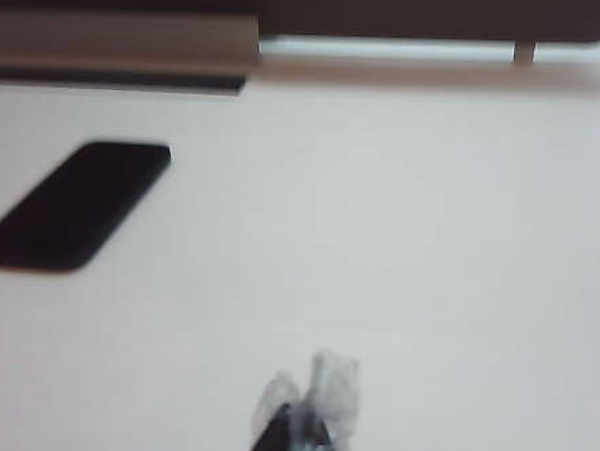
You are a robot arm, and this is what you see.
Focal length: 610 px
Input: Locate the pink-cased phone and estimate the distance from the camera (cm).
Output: Not in this picture.
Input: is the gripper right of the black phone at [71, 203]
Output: Yes.
